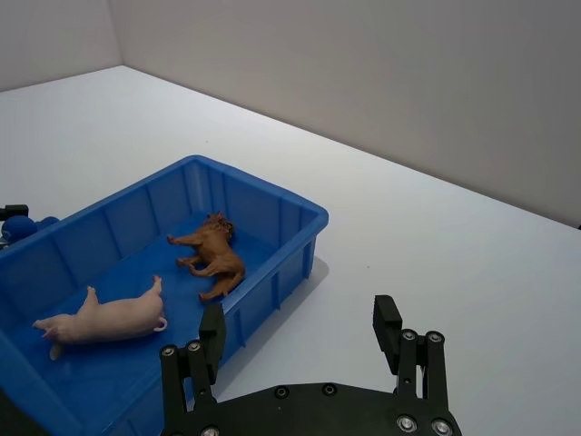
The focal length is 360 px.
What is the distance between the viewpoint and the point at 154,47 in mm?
760

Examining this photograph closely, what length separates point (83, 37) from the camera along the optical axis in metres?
0.785

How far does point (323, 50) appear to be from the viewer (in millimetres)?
525

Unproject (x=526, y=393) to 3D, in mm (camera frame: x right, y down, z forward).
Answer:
(180, 133, 268)

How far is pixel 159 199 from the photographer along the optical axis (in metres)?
0.368

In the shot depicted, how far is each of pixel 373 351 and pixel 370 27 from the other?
1.320 ft

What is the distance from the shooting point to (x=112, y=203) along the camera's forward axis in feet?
1.073

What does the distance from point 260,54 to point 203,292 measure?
1.428ft

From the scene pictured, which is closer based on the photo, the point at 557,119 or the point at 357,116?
the point at 557,119

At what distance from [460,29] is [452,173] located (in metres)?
0.180

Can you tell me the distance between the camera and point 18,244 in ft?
0.917

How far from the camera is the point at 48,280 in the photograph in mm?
303

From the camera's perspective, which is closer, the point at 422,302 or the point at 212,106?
the point at 422,302

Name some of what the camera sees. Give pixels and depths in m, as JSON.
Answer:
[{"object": "pig", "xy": [104, 317], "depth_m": 0.273}, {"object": "lion", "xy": [213, 256], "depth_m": 0.339}]

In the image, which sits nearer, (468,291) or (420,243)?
(468,291)

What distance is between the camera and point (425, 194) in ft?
1.536

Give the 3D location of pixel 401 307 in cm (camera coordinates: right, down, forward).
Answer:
(10.4, 8.2, 32.8)

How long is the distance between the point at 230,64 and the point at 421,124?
364 mm
